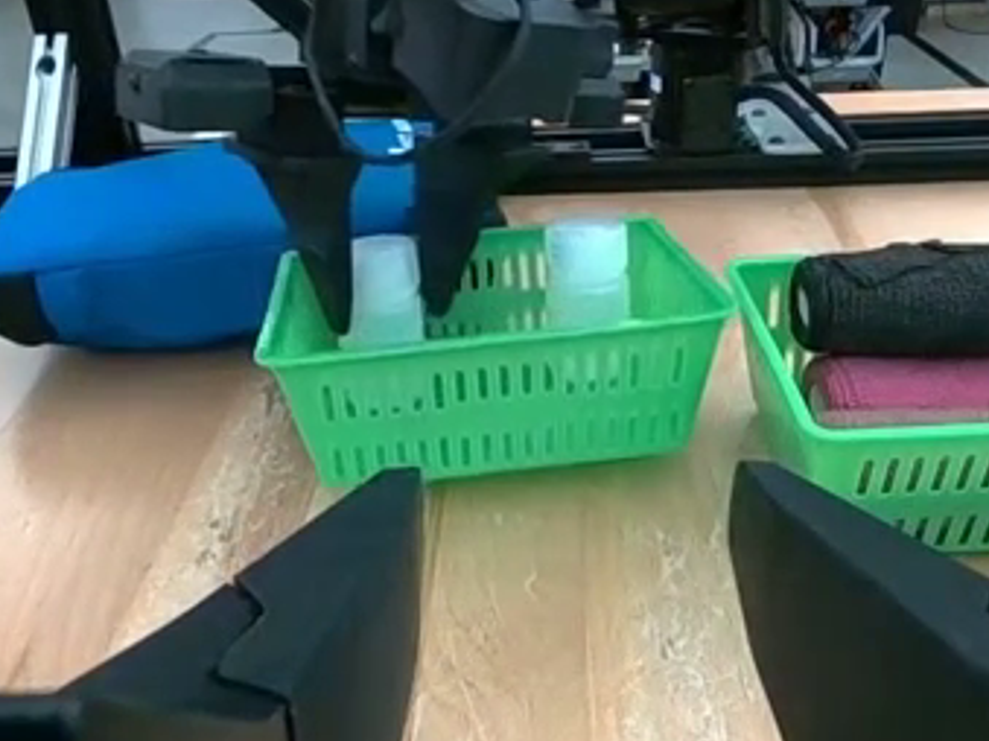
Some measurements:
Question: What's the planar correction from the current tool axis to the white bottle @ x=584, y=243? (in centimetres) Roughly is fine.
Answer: 3 cm right; 4 cm down.

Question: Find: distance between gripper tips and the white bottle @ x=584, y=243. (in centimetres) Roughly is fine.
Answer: 26 cm.

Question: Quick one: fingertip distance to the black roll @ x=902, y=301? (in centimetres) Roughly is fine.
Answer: 23 cm.

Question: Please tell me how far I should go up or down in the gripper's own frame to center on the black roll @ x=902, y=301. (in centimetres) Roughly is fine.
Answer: 4 cm down.

